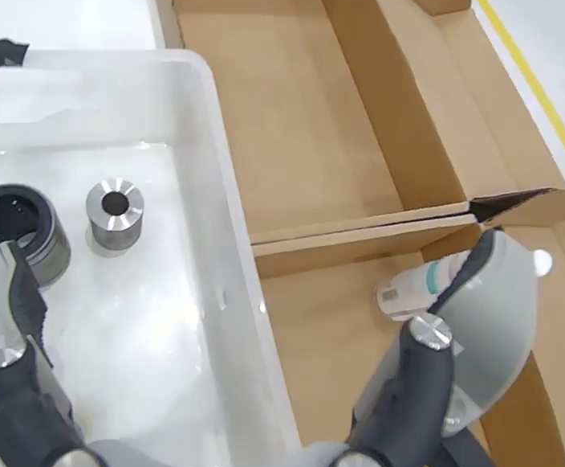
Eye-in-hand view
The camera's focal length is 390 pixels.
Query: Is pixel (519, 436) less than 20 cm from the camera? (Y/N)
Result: N.
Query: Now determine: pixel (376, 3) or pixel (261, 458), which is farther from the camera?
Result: Pixel (376, 3).
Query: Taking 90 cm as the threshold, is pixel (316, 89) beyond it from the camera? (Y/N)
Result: N.
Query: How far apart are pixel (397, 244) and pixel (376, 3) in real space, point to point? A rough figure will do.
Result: 25 cm.
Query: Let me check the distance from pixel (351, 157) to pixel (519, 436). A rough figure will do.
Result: 28 cm.
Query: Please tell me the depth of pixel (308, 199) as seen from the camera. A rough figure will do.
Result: 36 cm.
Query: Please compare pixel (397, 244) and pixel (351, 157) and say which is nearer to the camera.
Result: Pixel (397, 244).
